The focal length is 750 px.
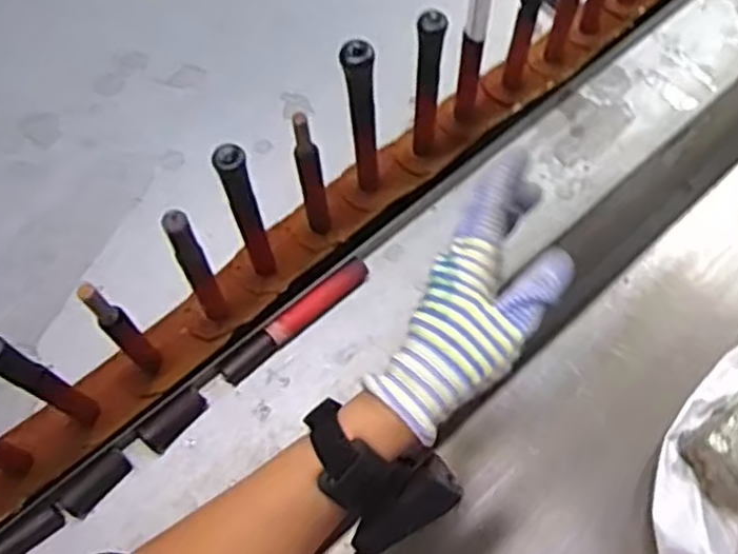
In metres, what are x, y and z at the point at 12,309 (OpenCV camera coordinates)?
(-0.270, 0.024, 0.584)

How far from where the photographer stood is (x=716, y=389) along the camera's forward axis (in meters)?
0.70

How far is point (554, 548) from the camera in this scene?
2.176 ft

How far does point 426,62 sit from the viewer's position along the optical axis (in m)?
0.51

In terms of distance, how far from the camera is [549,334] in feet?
2.47

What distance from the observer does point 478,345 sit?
410 mm

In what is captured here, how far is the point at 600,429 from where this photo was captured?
2.292 feet

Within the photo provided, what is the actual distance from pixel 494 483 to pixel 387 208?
28.7 cm

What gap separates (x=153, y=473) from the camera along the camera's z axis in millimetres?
526

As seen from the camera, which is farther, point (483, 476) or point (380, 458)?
point (483, 476)

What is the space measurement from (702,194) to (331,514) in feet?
1.98

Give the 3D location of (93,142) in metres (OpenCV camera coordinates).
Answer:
(-0.230, -0.112, 0.639)

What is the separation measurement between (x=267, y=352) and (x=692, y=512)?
0.39m

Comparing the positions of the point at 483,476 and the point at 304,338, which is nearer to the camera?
the point at 304,338

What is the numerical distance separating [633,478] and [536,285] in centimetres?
35.2

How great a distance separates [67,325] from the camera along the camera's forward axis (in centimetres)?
58.5

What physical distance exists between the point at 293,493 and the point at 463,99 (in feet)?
1.12

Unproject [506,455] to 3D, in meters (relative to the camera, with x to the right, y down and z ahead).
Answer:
(0.130, 0.168, 0.697)

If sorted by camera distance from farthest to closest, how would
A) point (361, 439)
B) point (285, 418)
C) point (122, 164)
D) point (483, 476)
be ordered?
point (483, 476)
point (122, 164)
point (285, 418)
point (361, 439)

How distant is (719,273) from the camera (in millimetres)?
782

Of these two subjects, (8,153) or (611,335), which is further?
(611,335)

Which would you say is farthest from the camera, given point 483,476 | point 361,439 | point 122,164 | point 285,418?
point 483,476

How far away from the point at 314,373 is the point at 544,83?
1.023 feet
